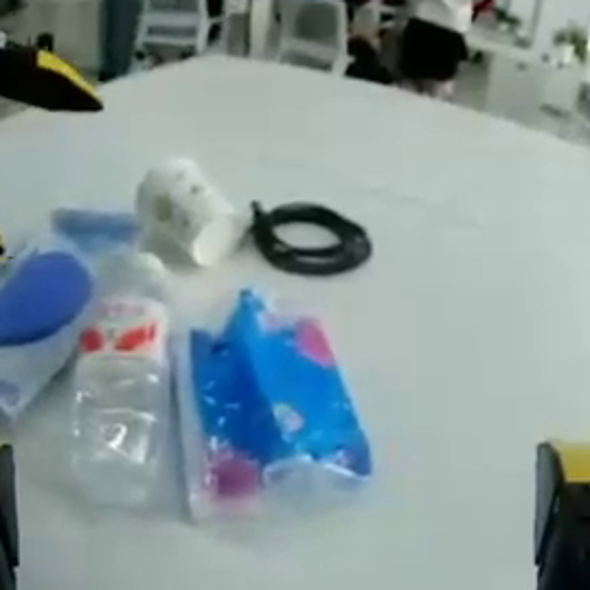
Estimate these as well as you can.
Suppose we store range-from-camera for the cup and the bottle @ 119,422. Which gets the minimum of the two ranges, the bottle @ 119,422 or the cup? the bottle
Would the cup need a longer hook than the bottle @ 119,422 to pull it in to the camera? yes
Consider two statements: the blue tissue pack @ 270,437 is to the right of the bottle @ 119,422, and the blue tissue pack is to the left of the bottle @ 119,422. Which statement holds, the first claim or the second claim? the first claim
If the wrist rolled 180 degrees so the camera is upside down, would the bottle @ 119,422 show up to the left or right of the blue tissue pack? right
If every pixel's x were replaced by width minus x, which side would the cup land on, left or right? right
